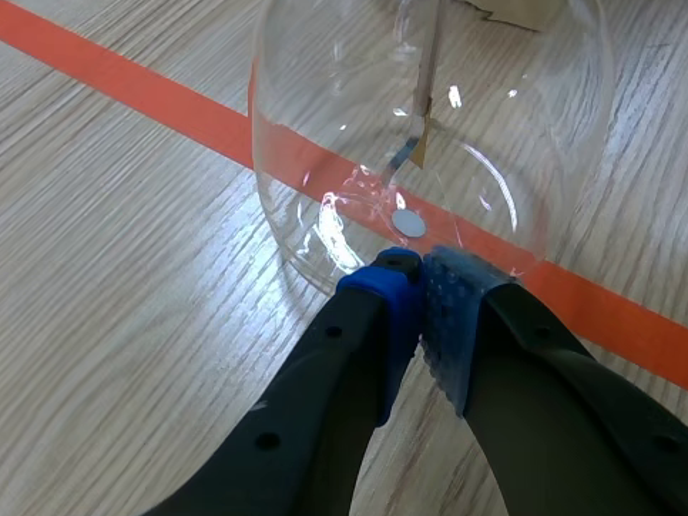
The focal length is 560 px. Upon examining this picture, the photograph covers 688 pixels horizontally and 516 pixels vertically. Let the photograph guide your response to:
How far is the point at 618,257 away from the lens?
181 mm

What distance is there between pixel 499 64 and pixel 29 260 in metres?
0.19

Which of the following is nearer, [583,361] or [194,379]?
[583,361]

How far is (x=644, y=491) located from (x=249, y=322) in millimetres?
130

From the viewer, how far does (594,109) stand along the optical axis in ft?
0.70

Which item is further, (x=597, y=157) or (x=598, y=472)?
(x=597, y=157)

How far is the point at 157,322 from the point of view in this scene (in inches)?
6.88

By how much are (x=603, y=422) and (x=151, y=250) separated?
15.5 cm

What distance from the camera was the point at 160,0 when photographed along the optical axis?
0.833ft

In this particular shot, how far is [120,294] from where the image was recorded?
0.591 feet

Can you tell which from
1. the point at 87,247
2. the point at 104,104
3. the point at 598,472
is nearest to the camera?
the point at 598,472

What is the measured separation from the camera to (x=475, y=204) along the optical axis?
0.19 m

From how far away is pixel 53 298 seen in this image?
180 millimetres

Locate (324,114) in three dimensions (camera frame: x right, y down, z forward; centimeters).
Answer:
(-0.7, -5.3, 20.7)

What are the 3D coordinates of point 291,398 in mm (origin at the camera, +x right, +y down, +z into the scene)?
(-7, 19, 75)

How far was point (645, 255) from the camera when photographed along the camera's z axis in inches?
7.12

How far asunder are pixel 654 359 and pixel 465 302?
9.6cm

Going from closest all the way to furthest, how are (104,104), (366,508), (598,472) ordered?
(598,472) → (366,508) → (104,104)

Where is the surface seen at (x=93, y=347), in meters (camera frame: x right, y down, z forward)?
(-0.075, 0.027, 0.171)

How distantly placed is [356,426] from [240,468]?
2.9cm

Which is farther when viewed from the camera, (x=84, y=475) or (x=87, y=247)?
(x=87, y=247)

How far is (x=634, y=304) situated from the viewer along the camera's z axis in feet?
0.56
